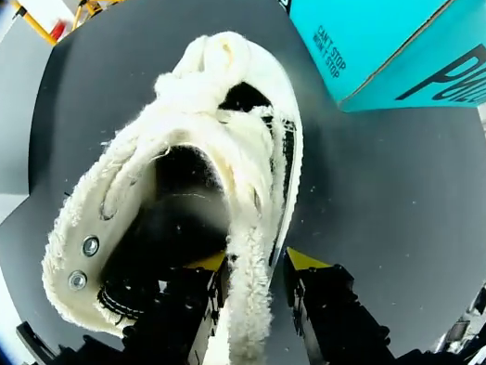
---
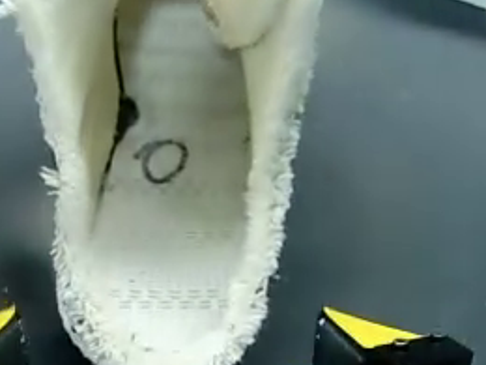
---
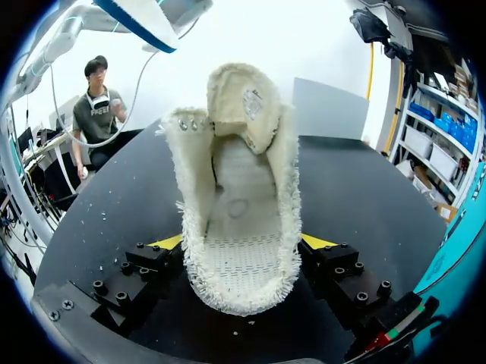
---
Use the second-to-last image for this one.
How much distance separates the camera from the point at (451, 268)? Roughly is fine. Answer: 19 cm
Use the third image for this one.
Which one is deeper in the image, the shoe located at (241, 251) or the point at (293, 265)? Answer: The shoe located at (241, 251)
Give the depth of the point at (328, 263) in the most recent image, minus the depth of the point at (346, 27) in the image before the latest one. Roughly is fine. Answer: -23 cm
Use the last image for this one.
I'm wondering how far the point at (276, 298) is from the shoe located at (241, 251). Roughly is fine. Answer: 5 cm
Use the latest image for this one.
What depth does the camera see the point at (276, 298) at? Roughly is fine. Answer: 6 cm
